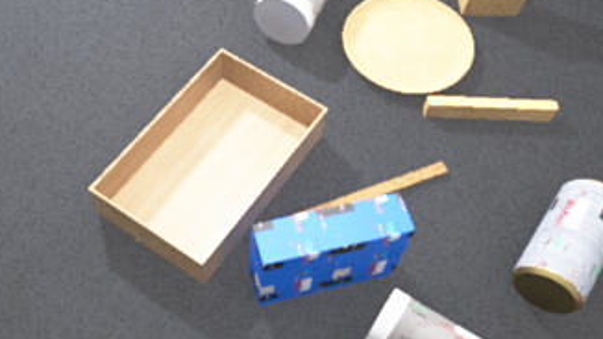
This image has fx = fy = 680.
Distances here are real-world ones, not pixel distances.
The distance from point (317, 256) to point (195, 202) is 6.8 inches.
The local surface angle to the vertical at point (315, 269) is 0°.
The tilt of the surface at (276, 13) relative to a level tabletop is 90°.
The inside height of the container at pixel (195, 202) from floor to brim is 1.8 inches.
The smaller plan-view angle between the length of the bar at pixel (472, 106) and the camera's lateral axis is 0°.
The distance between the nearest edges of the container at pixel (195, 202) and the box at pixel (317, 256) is 1.0 inches.
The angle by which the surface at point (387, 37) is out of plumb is 90°.
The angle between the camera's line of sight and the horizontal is 58°.
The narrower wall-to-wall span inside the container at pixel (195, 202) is 5.2 inches.
